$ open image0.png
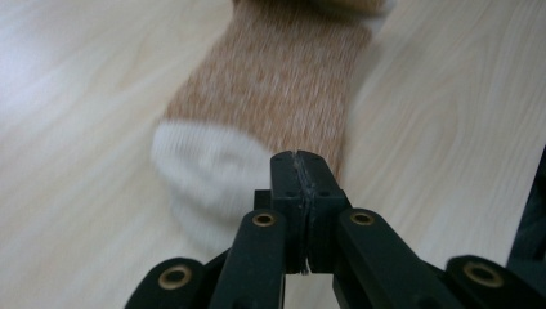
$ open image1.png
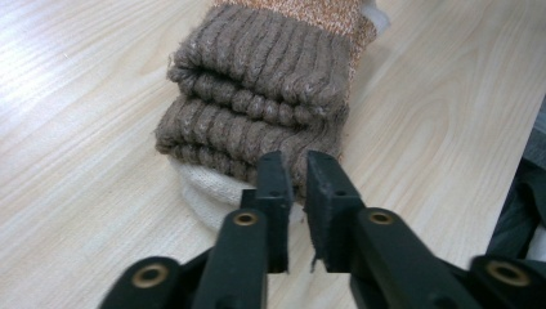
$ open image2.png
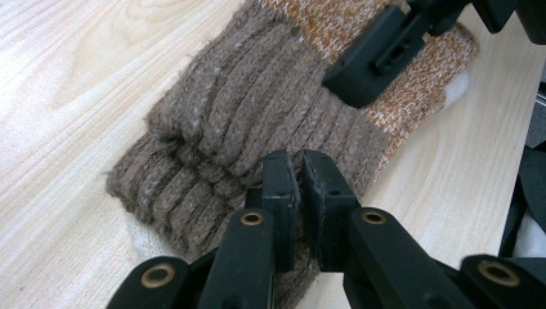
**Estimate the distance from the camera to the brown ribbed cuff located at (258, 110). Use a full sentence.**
The distance between the camera and the brown ribbed cuff located at (258, 110) comes out to 10.2cm.

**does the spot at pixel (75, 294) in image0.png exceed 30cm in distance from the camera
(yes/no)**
No

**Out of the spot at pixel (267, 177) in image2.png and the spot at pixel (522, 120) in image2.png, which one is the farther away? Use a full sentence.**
In terms of distance to the camera, between the spot at pixel (267, 177) in image2.png and the spot at pixel (522, 120) in image2.png the larger belongs to the spot at pixel (522, 120) in image2.png.

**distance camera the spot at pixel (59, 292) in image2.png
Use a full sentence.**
The photo places the spot at pixel (59, 292) in image2.png at a depth of 11.9cm.

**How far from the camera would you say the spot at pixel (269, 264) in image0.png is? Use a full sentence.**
The camera is separated from the spot at pixel (269, 264) in image0.png by 5.7cm.

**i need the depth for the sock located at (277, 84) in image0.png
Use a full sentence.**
The range from the camera to the sock located at (277, 84) in image0.png is 18.5cm.

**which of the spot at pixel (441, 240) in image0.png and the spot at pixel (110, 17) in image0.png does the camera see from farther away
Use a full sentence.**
Out of the spot at pixel (441, 240) in image0.png and the spot at pixel (110, 17) in image0.png, the one further from the camera is the spot at pixel (110, 17) in image0.png.

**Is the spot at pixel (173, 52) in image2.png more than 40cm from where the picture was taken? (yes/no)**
No

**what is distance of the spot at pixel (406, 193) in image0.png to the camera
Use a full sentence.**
Measured from the camera, the spot at pixel (406, 193) in image0.png is 16.1cm away.

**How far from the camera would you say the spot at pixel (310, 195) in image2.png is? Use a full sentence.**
The spot at pixel (310, 195) in image2.png sits 8.6cm from the camera.

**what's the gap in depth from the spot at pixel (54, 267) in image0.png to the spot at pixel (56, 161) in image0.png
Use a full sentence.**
The front-to-back separation from the spot at pixel (54, 267) in image0.png back to the spot at pixel (56, 161) in image0.png is 2.4cm.

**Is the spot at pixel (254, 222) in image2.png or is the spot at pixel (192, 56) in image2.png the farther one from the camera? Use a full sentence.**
When the spot at pixel (254, 222) in image2.png and the spot at pixel (192, 56) in image2.png are compared by camera distance, the farther is the spot at pixel (192, 56) in image2.png.

